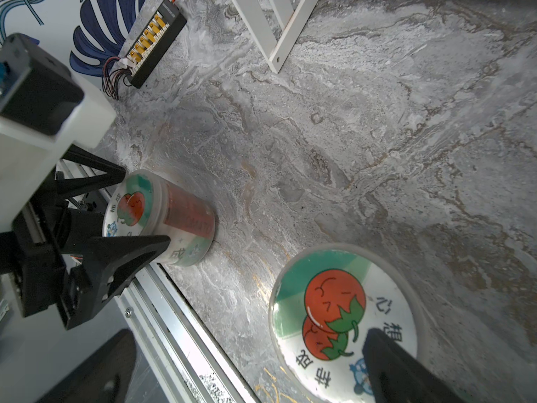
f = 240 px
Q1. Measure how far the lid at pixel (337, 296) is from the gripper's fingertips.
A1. 6.2 cm

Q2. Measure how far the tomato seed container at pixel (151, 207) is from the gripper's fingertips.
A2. 15.5 cm

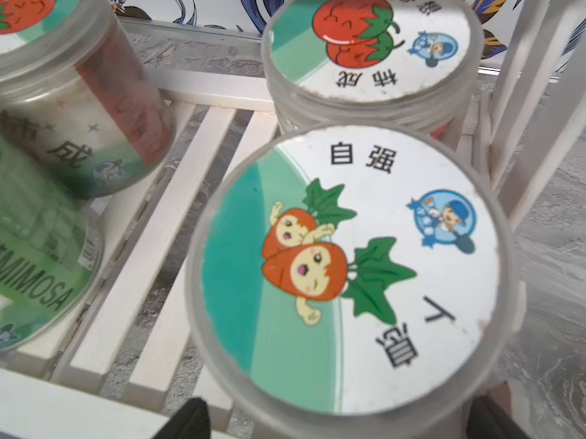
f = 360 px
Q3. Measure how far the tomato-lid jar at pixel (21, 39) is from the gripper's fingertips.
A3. 18.6 cm

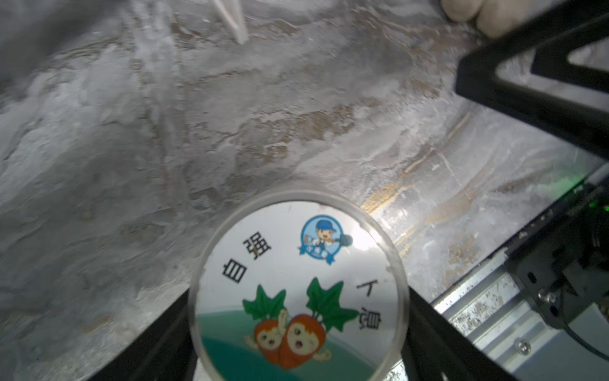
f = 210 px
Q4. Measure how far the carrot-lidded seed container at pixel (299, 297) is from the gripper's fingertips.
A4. 2.6 cm

